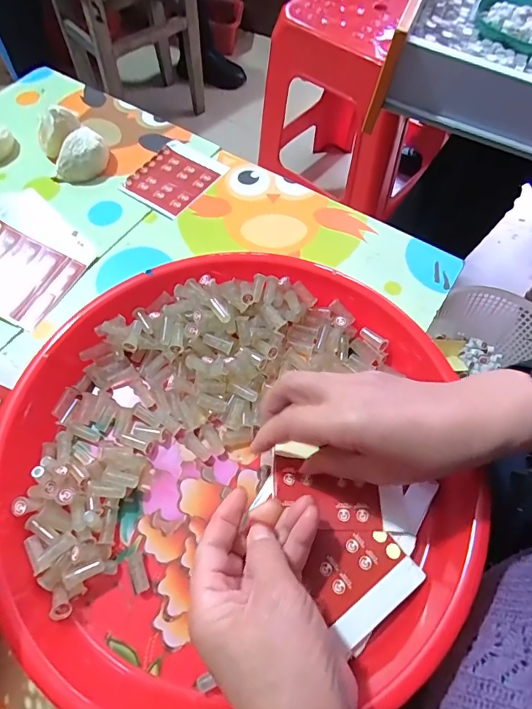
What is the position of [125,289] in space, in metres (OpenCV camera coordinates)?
(-0.116, -0.053, 0.352)

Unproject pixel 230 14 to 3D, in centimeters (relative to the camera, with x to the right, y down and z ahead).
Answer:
(-14.4, -137.5, 173.2)

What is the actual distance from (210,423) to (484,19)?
748 millimetres

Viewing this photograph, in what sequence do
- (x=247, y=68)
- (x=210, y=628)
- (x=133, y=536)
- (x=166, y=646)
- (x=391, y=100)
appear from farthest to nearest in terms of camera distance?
(x=247, y=68)
(x=391, y=100)
(x=133, y=536)
(x=166, y=646)
(x=210, y=628)

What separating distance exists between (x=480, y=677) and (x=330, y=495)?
125 millimetres

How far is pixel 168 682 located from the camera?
0.849 feet

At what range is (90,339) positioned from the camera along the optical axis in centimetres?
34.8

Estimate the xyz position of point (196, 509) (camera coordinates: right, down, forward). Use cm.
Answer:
(-4.9, 11.1, 30.5)

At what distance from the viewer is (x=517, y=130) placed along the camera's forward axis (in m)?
0.542

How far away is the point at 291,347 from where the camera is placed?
361 millimetres

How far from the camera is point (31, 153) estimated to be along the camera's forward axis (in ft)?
1.621

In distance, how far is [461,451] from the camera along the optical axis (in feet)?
0.780

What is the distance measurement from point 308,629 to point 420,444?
0.363ft

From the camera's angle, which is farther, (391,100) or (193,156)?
(391,100)

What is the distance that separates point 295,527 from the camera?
10.43 inches

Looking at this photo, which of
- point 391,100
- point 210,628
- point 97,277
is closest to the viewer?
point 210,628

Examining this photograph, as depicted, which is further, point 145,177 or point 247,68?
point 247,68

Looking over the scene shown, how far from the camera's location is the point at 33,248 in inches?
16.31

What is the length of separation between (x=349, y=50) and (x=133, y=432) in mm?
755

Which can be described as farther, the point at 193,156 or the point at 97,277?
the point at 193,156

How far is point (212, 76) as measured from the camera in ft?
4.719

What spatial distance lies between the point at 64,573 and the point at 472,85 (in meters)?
0.650

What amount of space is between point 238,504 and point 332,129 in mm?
1213
